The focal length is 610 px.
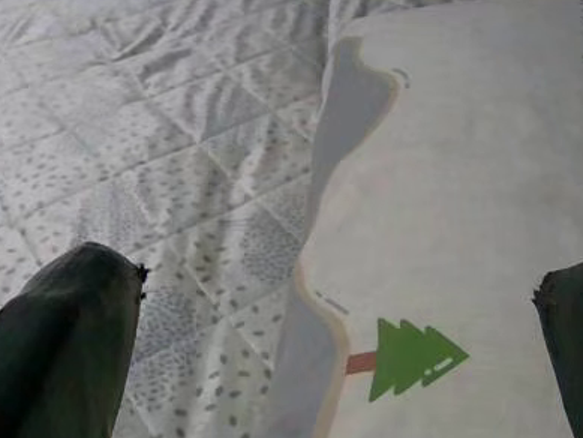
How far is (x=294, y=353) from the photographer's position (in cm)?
34.9

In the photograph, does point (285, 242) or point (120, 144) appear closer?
point (285, 242)

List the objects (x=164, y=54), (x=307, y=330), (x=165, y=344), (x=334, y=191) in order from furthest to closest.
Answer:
(x=164, y=54), (x=165, y=344), (x=334, y=191), (x=307, y=330)

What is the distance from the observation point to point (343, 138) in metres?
0.447

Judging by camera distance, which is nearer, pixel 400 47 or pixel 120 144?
pixel 400 47

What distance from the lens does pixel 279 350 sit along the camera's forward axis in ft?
1.207

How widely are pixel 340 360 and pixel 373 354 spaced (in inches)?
0.76

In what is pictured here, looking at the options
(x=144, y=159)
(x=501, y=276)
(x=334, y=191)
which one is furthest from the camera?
(x=144, y=159)

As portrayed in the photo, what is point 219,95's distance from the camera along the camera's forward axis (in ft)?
2.306

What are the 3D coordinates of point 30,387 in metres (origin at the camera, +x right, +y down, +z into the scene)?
(-0.027, 0.018, 0.063)

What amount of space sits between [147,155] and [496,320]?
43.5 centimetres

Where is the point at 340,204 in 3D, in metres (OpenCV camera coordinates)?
(0.031, -0.009, 0.391)

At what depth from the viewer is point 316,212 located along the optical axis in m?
0.414

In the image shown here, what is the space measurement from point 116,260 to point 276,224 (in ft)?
1.545

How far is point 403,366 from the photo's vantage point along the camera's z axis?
29.3 cm

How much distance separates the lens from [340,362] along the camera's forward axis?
1.032ft

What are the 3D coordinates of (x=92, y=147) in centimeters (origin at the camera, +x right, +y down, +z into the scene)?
(-20.7, -7.3, 64.0)

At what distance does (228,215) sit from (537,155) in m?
0.299

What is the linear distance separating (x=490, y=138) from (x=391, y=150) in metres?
0.061

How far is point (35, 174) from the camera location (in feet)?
2.001

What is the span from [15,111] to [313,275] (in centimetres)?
47.0

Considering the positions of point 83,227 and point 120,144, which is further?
point 120,144

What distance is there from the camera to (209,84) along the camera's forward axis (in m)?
0.717
